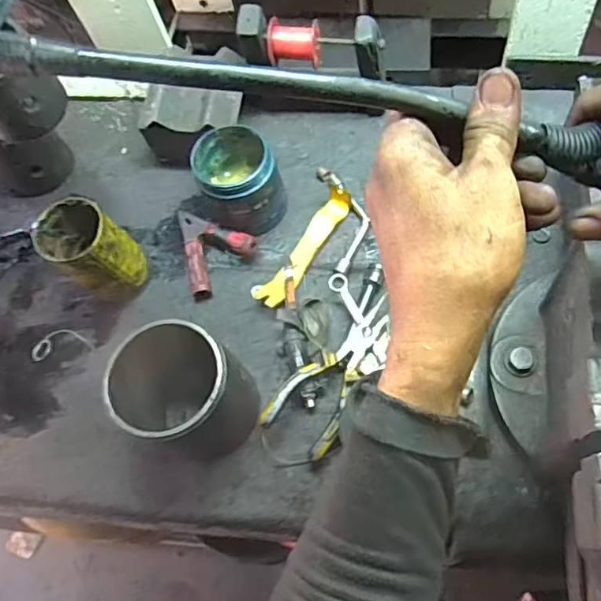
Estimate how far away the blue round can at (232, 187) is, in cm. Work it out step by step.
Endpoints: (220, 127), (257, 236)
Real span: about 13.5 cm
Span in pixels = sqrt((257 - 220)^2 + (236 - 127)^2) = 115 px
Focal length: about 560 px
Distance from the camera = focal length * real span / span in pixels = 560 * 13.5 / 115 = 65.7 cm
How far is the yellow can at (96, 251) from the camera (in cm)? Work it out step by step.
Endpoints: (42, 212), (142, 287)
Real span: about 14.1 cm
Span in pixels = sqrt((142 - 42)^2 + (287 - 212)^2) = 125 px
Distance from the camera = focal length * real span / span in pixels = 560 * 14.1 / 125 = 63.2 cm
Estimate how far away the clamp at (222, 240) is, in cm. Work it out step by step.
Endpoints: (197, 216), (197, 301)
Real span: about 10.2 cm
Span in pixels = 301 - 216 = 85 px
Distance from the camera = focal length * real span / span in pixels = 560 * 10.2 / 85 = 67.2 cm
